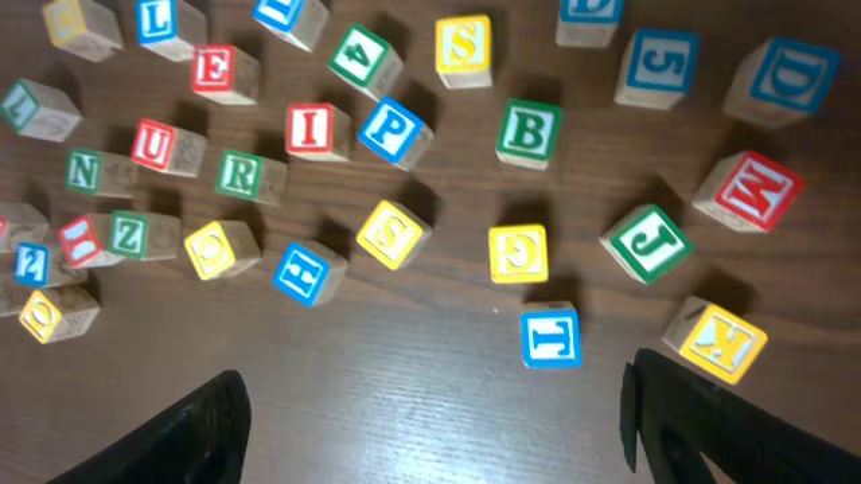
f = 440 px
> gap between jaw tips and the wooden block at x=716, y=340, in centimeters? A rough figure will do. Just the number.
19
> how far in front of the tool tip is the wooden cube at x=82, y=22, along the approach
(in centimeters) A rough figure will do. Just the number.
26
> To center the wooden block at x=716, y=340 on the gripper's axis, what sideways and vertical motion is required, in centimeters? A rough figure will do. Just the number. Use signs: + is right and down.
(14, 6)
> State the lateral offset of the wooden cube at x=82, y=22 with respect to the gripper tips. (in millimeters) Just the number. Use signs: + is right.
-240
